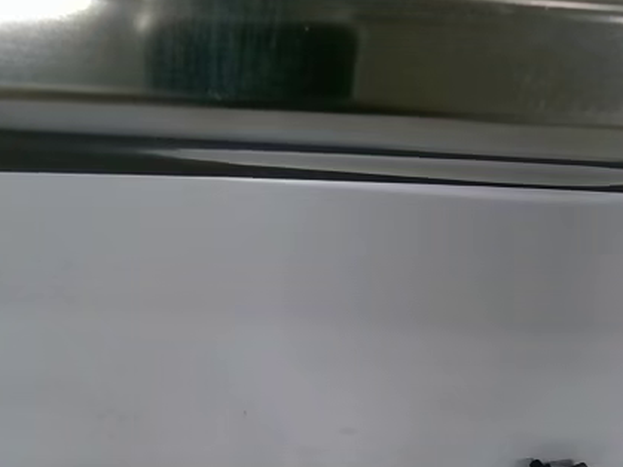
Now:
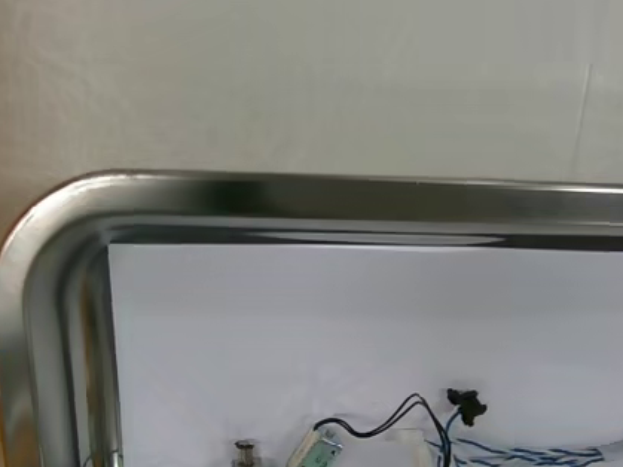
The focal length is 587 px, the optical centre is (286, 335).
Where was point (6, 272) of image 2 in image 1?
out of view
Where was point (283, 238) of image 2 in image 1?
[211, 159]
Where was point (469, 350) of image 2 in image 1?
[585, 393]
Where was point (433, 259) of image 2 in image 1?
[537, 214]
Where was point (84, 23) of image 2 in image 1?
out of view
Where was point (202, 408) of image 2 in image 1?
out of view
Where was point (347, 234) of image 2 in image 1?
[354, 152]
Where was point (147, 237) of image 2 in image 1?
out of view
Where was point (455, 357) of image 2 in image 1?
[557, 406]
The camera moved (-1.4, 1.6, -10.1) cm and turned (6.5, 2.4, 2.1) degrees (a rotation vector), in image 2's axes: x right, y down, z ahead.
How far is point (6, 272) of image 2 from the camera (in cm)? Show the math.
Same point in image 1: out of view, so can't triangulate
Depth ~ 15.7 cm
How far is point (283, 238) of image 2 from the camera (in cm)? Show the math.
Same point in image 1: (211, 159)
Lens distortion: small
Without the rotation = (211, 159) rotated by (-6.5, -2.4, -2.1) degrees = (183, 232)
Parallax in x = 183 - 283 = -100 px
Pixels from centre = 183 - 286 = -103 px
Depth = (focal length * move right - pixels from centre * move ahead) / parallax = (587 * (-1.4) - (-103) * (-10.1)) / (-100) = (-821.8 - 1040.3) / (-100) = -1862.1 / (-100) = 18.6 cm
